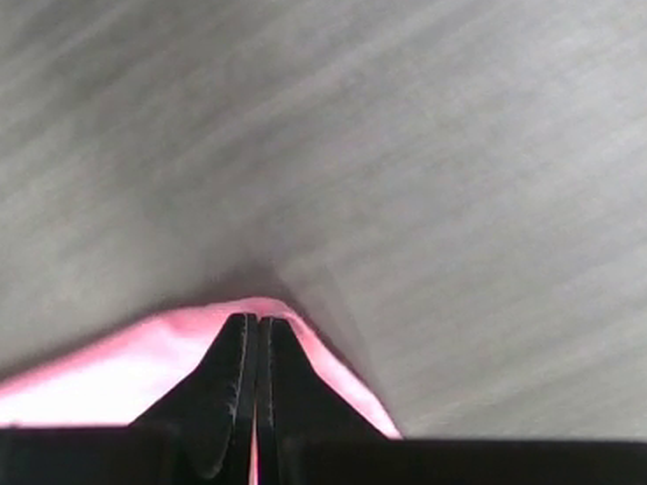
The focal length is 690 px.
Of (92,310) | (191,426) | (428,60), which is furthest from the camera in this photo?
(92,310)

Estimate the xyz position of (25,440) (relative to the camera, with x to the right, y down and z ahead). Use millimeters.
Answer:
(-15, 10, 34)

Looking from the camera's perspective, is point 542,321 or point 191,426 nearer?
point 191,426

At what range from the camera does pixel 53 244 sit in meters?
0.155

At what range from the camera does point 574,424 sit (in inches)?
7.04

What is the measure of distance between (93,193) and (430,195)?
0.075m

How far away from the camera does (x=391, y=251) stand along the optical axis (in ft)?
0.519

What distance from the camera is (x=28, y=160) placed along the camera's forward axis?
0.147 metres

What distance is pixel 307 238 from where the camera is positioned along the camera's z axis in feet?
0.513

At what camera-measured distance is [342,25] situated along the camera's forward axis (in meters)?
0.138

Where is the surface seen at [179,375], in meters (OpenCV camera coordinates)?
(-0.036, 0.033, 0.168)

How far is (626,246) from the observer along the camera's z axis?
6.28 inches

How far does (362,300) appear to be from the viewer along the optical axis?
0.163m

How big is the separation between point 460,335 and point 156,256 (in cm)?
7.4

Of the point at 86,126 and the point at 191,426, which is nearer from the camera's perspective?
the point at 191,426

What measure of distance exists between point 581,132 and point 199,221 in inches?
3.32

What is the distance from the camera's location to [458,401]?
17.5 cm

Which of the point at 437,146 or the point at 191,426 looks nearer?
the point at 191,426

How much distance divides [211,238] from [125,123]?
1.25 inches

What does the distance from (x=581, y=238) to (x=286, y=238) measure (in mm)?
66

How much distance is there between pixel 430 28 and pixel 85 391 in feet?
0.390

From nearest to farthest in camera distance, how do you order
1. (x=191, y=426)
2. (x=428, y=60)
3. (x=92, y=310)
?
(x=191, y=426) < (x=428, y=60) < (x=92, y=310)

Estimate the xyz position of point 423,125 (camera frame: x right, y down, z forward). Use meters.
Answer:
(0.021, -0.025, 0.147)
